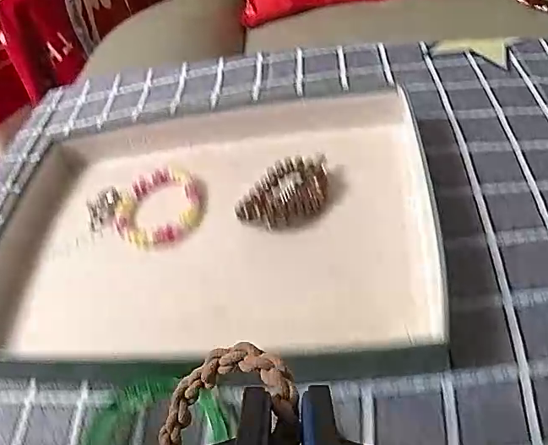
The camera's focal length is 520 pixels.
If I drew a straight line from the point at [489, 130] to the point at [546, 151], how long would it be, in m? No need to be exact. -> The point at [489, 130] and the point at [546, 151] are 0.05m apart.
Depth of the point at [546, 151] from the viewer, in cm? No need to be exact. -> The point at [546, 151] is at a depth of 33cm.
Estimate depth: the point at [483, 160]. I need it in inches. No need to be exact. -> From where the picture was taken, the point at [483, 160] is about 13in away.
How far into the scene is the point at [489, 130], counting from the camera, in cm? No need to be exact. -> The z-distance from the camera to the point at [489, 130] is 36cm.
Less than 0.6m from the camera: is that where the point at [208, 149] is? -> yes
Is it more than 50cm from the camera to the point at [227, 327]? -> no
